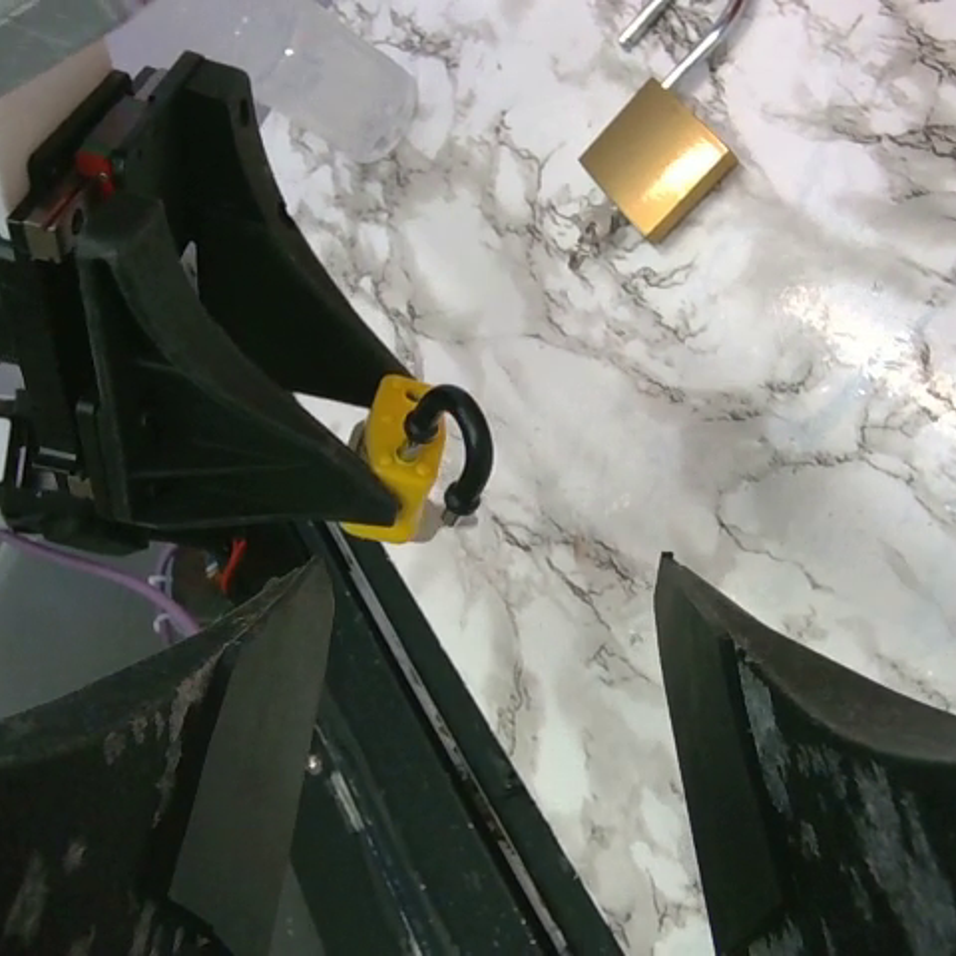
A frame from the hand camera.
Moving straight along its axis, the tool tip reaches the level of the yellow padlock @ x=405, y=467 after 8.2 cm.
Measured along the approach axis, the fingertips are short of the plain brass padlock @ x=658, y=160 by 25.2 cm.
